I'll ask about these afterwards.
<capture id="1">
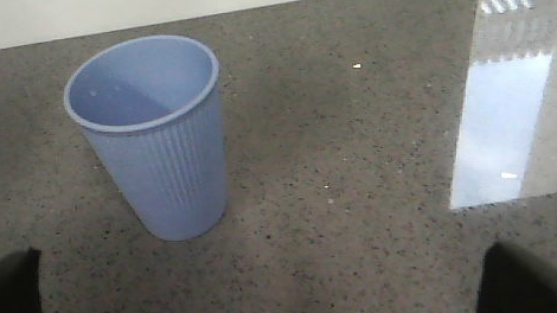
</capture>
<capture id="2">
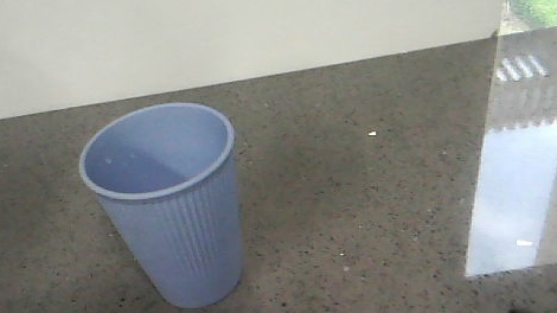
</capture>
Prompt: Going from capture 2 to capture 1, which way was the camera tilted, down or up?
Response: down

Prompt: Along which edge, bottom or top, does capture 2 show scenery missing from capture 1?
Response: top

